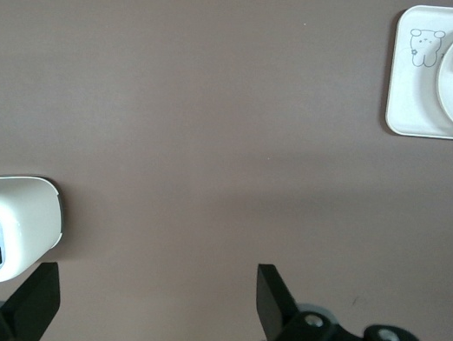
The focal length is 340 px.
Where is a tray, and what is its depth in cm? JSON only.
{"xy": [416, 113], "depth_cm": 59.3}
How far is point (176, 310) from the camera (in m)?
0.625
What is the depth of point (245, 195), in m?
0.607
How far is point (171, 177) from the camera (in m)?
0.605
